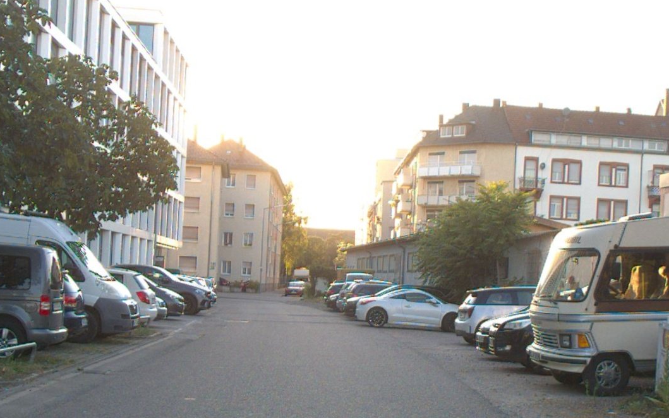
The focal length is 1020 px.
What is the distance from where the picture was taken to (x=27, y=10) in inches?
569

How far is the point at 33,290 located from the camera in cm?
1615

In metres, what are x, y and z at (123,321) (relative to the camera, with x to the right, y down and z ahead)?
(-4.38, 2.23, 21.05)

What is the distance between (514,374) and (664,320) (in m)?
3.82

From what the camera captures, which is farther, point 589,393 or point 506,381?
point 506,381

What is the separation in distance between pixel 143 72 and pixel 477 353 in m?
43.5

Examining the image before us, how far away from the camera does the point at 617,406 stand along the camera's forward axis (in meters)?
13.5

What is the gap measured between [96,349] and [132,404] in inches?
303

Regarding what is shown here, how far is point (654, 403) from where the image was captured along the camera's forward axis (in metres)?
13.5

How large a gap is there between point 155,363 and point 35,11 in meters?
6.22

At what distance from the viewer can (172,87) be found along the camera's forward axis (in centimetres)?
7260

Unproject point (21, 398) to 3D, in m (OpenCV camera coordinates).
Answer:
(-3.79, 2.19, 12.23)

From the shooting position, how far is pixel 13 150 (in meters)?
12.9

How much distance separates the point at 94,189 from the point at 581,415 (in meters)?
13.5

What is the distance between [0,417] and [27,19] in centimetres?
660

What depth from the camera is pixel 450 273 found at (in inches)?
1597

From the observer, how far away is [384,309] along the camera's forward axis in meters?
35.2

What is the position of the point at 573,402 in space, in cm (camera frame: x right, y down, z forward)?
(324, 251, 1374)

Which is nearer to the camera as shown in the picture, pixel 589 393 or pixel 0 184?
pixel 0 184

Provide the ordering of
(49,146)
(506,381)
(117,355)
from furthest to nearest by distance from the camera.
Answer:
(117,355)
(506,381)
(49,146)

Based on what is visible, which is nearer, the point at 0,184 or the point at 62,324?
the point at 0,184

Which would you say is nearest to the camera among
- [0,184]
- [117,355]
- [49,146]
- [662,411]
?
[662,411]

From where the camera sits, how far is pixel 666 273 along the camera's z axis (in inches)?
609
